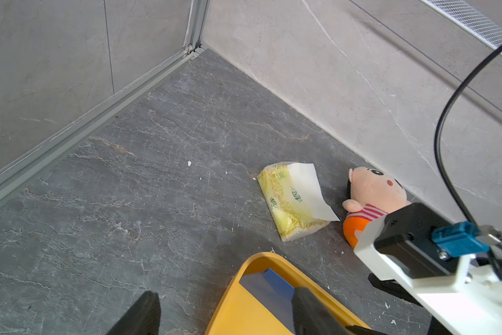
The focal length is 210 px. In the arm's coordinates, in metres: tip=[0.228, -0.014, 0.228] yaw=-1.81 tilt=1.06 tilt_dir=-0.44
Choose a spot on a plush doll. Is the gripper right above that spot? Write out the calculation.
Plush doll: pixel (376, 193)
Spot straight below the gripper: (167, 316)
Gap right in the picture ≈ 0.356 m
Gap up in the picture ≈ 0.192 m
Picture right, in the arm's axes = (cos(yaw), sin(yaw)) = (cos(-1.81), sin(-1.81)) = (-0.237, -0.972)
Picture up, in the arm's axes = (-sin(yaw), cos(yaw)) = (0.972, -0.237)
Move = gap right · picture right + gap up · picture up = 0.356 · (-0.237, -0.972) + 0.192 · (0.972, -0.237) = (0.102, -0.392) m
Goal = tip + move = (0.228, -0.014) + (0.102, -0.392) = (0.330, -0.406) m
Distance to move = √(0.102² + (-0.392)²) = 0.405 m
Lined up (within 0.02 m)? 0.405 ≥ 0.02, so no
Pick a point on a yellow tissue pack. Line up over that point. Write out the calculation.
Yellow tissue pack: pixel (302, 212)
Spot straight below the gripper: (167, 316)
Gap right in the picture ≈ 0.195 m
Gap up in the picture ≈ 0.141 m
Picture right, in the arm's axes = (cos(yaw), sin(yaw)) = (cos(-1.81), sin(-1.81)) = (-0.237, -0.972)
Picture up, in the arm's axes = (-sin(yaw), cos(yaw)) = (0.972, -0.237)
Move = gap right · picture right + gap up · picture up = 0.195 · (-0.237, -0.972) + 0.141 · (0.972, -0.237) = (0.091, -0.223) m
Goal = tip + move = (0.228, -0.014) + (0.091, -0.223) = (0.319, -0.237) m
Distance to move = √(0.091² + (-0.223)²) = 0.241 m
Lined up to begin with (within 0.02 m)? 0.241 ≥ 0.02, so no
